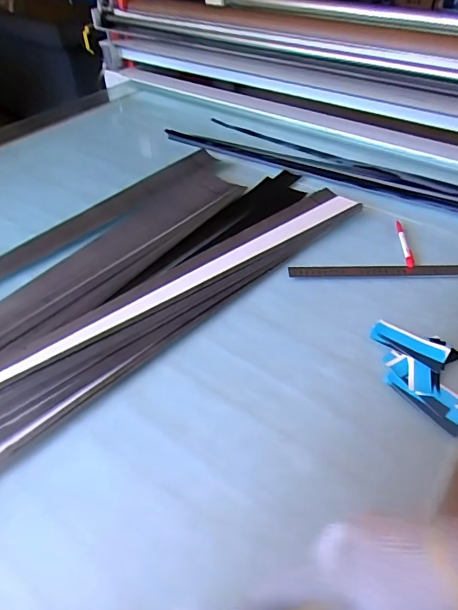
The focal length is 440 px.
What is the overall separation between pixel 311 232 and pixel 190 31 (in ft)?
3.059

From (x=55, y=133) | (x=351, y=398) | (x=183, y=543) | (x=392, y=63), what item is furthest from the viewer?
(x=55, y=133)

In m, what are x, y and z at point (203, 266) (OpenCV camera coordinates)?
(-0.042, -0.063, 0.705)

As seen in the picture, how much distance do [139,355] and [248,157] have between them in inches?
25.60

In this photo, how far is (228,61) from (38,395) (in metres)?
1.099

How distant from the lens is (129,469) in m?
0.491

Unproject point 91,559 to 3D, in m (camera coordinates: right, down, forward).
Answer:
(-0.136, 0.253, 0.431)

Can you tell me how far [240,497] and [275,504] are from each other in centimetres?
3.7

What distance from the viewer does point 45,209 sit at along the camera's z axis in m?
0.921

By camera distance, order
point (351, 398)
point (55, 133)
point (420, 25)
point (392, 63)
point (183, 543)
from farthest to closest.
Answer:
point (420, 25), point (55, 133), point (392, 63), point (351, 398), point (183, 543)

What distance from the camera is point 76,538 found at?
44.5 cm

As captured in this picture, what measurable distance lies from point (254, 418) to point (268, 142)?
2.613 feet

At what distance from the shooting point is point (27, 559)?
1.417ft

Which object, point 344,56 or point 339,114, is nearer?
point 344,56

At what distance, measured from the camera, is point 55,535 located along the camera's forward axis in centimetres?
44.8

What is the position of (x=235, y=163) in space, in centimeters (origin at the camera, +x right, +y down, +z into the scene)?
(1.5, -33.7, 103.8)

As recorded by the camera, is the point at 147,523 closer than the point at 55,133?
Yes

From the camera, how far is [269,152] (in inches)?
41.88

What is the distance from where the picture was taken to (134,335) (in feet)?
2.004

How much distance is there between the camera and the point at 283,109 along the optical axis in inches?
48.31

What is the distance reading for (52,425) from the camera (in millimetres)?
524

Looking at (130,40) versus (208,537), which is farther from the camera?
(130,40)

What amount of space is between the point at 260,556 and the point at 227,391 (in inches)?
7.63
